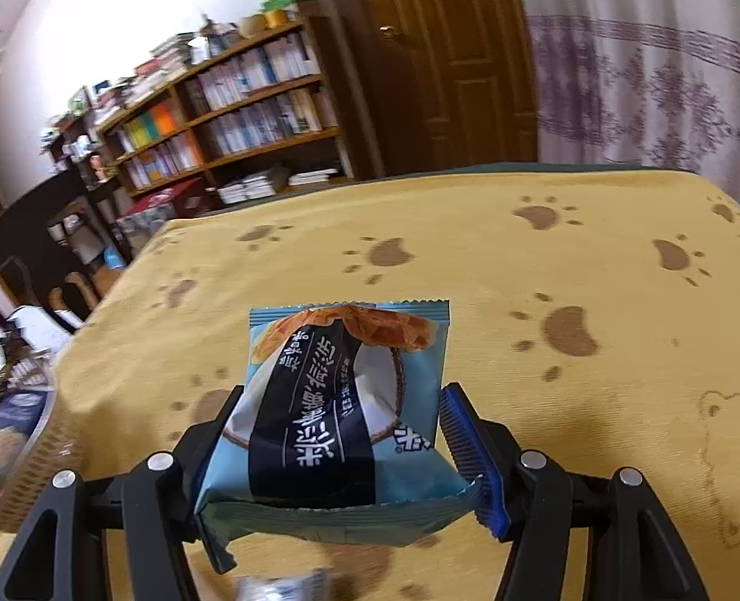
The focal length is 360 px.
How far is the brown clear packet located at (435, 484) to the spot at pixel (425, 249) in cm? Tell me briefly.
I can't find the brown clear packet in this picture.
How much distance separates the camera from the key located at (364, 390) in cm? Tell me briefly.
I don't see any key in this image.
